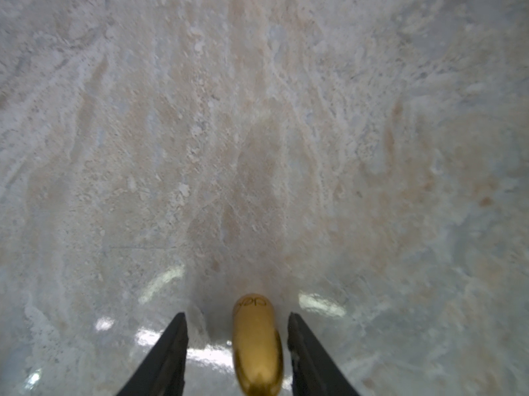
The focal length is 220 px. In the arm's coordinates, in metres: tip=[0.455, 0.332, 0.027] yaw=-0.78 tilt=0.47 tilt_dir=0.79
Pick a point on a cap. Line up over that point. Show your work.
Cap: at (257, 343)
Spot straight below the gripper: (242, 324)
Offset right in the picture ≈ 0.005 m
Offset up in the picture ≈ 0.006 m, after correcting for the viewing angle (in raw pixels, the point is below the landing spot)
Picture right, in the arm's axes = (cos(yaw), sin(yaw)) = (cos(-0.78), sin(-0.78)) = (0.711, -0.703)
Picture up, in the arm's axes = (-sin(yaw), cos(yaw)) = (0.703, 0.711)
Move = offset right × picture right + offset up × picture up = 0.005 × (0.711, -0.703) + 0.006 × (0.703, 0.711) = (0.008, 0.001) m
New position = tip + move = (0.455, 0.332) + (0.008, 0.001) = (0.463, 0.333) m
Length of the move = √(0.008² + 0.001²) = 0.008 m
Lined up to begin with (within 0.02 m)? 0.008 < 0.02, so yes
